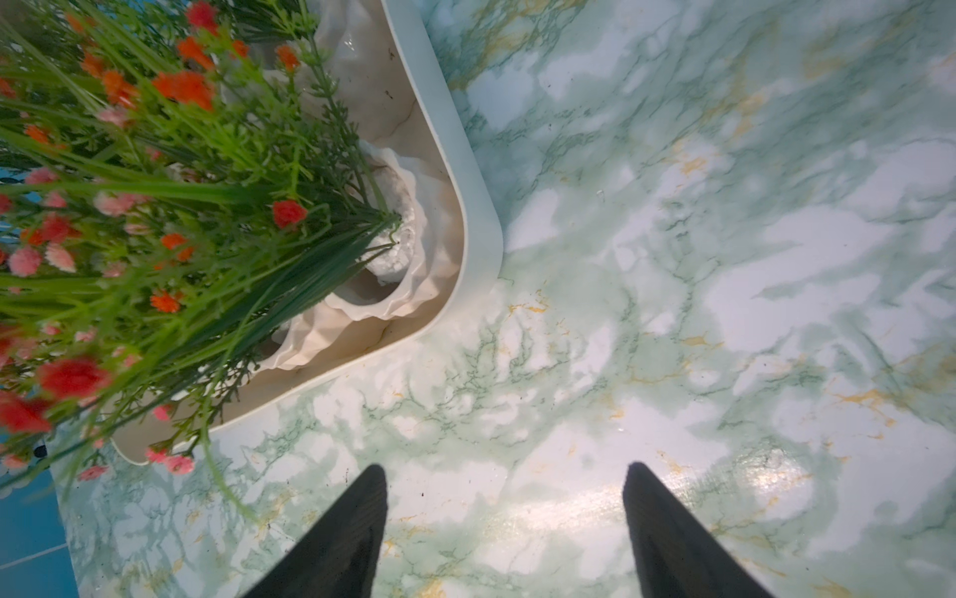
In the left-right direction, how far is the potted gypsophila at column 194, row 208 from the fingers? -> Just about 10.2 cm left.
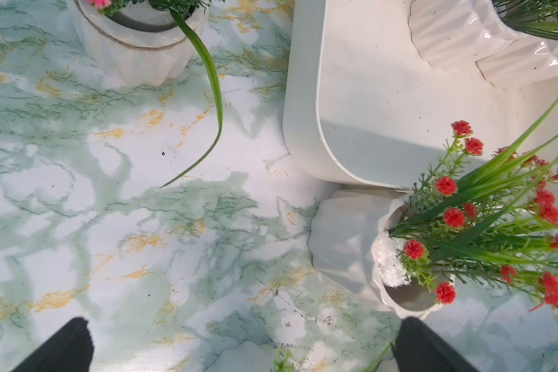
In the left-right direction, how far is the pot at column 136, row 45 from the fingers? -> Just about 6.0 cm left.
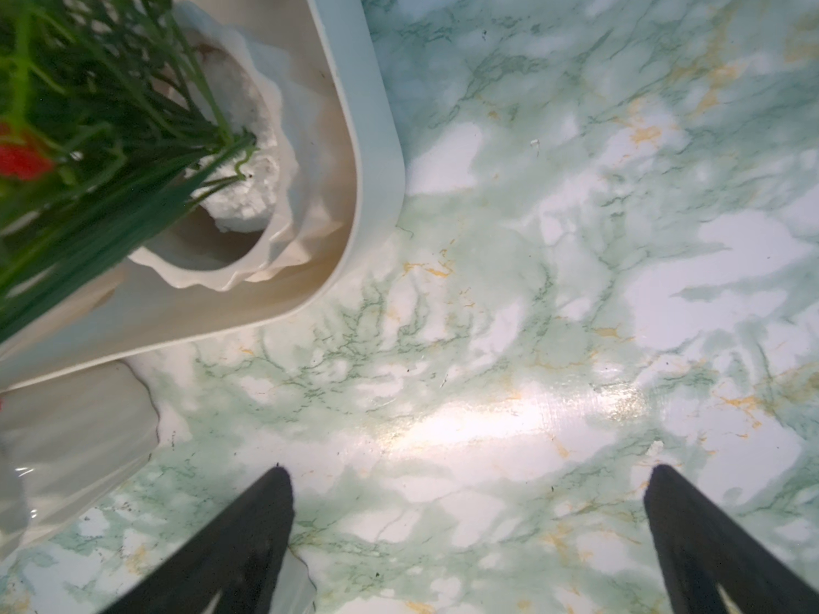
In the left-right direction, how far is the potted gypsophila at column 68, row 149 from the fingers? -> Just about 7.8 cm left.
